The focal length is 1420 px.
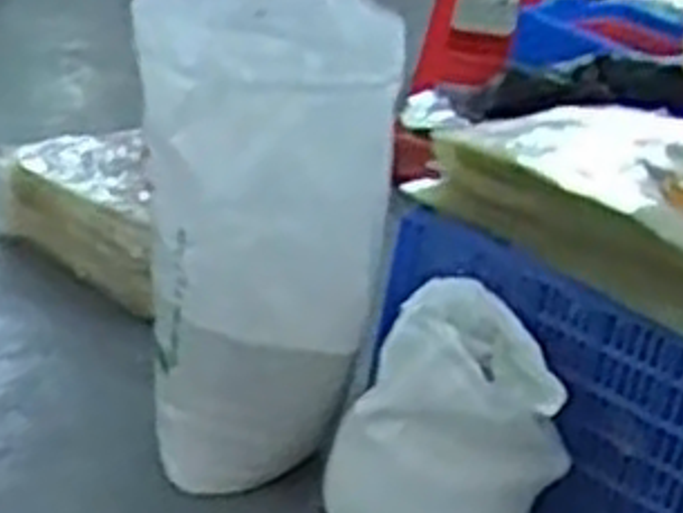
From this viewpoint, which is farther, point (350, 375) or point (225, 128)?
point (350, 375)

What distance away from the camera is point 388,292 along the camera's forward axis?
83.33 inches

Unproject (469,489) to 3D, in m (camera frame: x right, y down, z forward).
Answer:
(0.159, 0.290, 1.783)

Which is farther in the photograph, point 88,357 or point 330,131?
point 88,357

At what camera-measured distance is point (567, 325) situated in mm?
1870

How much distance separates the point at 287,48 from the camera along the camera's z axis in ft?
5.95

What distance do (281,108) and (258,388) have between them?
0.39 metres

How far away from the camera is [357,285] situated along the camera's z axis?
75.93 inches

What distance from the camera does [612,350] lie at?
72.02 inches

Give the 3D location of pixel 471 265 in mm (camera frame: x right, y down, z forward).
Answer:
(176, 13, 1991)

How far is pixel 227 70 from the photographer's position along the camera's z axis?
5.767ft

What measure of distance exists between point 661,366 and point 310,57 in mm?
578

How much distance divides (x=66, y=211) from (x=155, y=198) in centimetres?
65.6

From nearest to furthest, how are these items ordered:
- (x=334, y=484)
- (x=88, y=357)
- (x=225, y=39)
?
(x=225, y=39), (x=334, y=484), (x=88, y=357)

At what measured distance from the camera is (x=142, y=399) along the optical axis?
2.12 metres

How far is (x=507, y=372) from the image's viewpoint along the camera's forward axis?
1842 millimetres

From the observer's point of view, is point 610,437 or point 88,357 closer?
point 610,437

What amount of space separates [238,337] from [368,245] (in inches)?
8.32

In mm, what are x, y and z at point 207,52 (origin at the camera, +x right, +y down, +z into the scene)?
(-164, -247, 1747)

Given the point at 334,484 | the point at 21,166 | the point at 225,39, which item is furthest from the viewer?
the point at 21,166

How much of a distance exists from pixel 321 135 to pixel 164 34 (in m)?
0.23

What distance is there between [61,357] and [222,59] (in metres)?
0.79

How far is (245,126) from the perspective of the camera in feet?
5.87
